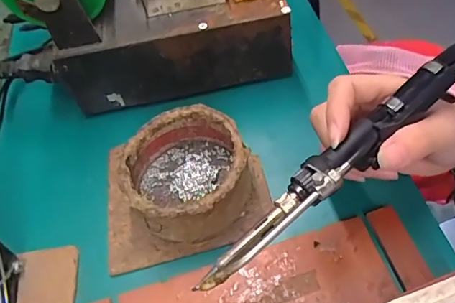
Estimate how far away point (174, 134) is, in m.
0.269
